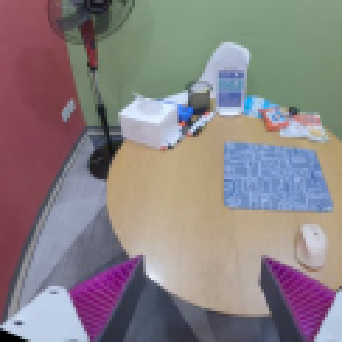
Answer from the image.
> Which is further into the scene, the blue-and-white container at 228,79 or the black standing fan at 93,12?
Of the blue-and-white container at 228,79 and the black standing fan at 93,12, the one sitting further away is the black standing fan.
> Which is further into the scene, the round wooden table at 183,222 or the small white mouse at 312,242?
Of the round wooden table at 183,222 and the small white mouse at 312,242, the one sitting further away is the round wooden table.
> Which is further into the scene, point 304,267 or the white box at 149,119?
Of point 304,267 and the white box at 149,119, the one sitting further away is the white box at 149,119.
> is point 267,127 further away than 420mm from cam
yep
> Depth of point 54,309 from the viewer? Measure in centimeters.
In this image, the depth of point 54,309 is roughly 8.5cm.
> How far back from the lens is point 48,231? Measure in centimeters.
In this image, the depth of point 48,231 is roughly 139.1cm.
